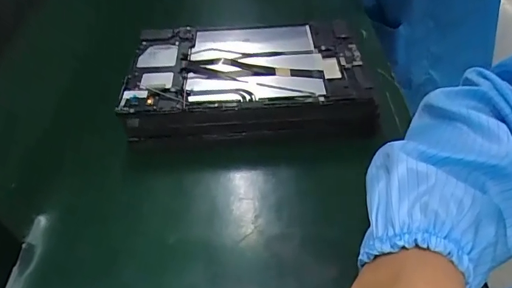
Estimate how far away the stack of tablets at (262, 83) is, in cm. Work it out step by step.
Edges: (114, 111), (373, 95)
Actual size ≈ 28.2 cm
Size in the image = √((373 - 114)² + (111 - 95)²) = 259 px
Focal length ≈ 410 px
Distance = focal length · actual size / size in the image = 410 · 28.2 / 259 = 44.6 cm
